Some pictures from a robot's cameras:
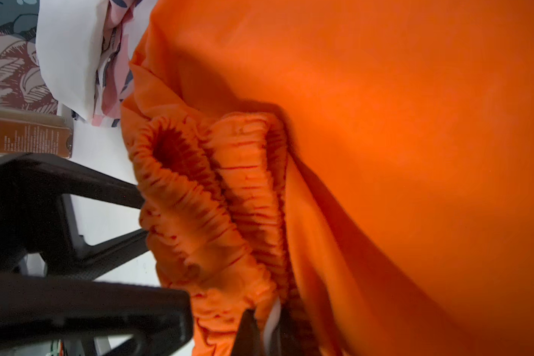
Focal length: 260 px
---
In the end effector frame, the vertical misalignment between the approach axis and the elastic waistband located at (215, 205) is 40mm up.
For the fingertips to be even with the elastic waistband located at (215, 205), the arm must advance 13mm.
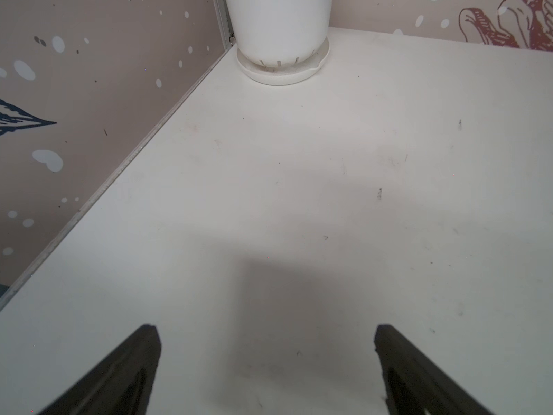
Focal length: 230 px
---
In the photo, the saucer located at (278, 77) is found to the right of the gripper.
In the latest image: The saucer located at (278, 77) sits 271mm from the camera.
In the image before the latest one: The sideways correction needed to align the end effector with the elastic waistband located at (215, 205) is 18mm to the left.
